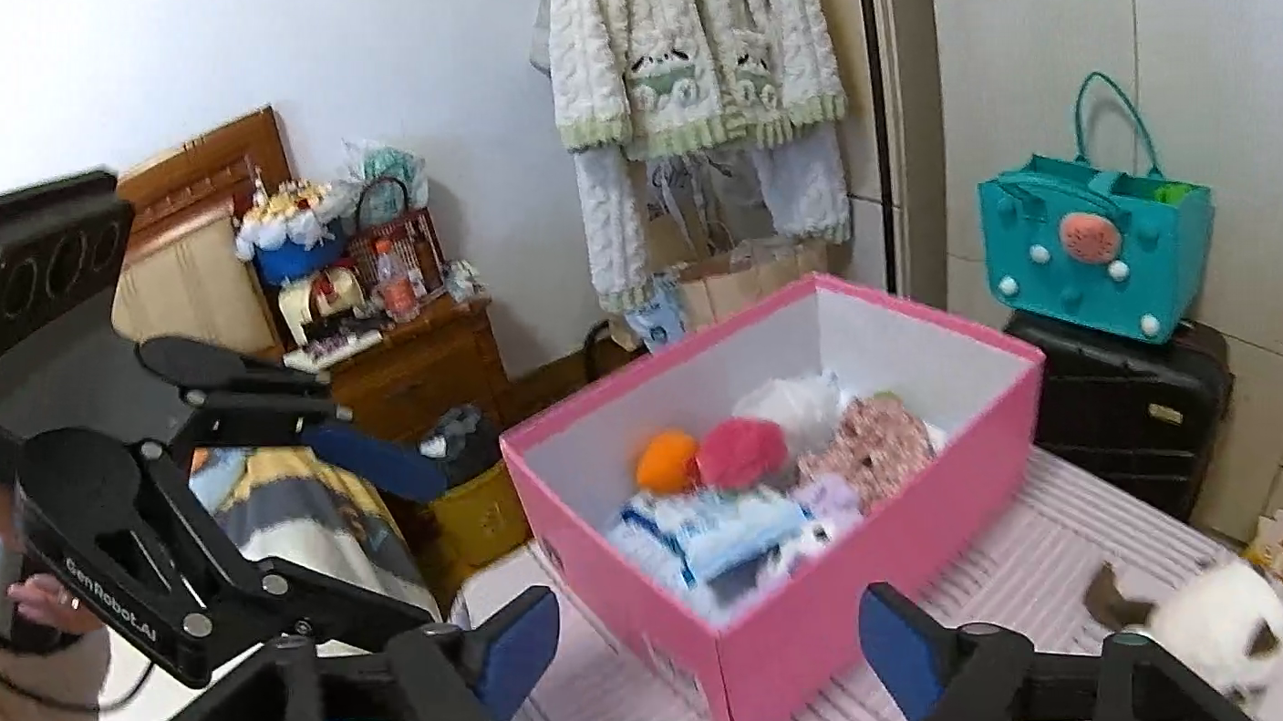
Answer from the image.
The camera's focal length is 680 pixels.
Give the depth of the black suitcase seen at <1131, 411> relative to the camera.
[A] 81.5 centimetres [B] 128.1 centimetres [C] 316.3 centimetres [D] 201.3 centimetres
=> A
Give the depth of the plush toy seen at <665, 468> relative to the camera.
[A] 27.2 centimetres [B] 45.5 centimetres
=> B
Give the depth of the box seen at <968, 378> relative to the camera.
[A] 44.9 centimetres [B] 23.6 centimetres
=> A
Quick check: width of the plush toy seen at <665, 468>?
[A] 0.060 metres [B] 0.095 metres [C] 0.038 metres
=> C
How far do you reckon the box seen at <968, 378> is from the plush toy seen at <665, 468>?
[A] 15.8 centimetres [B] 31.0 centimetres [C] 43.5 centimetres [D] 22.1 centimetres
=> D
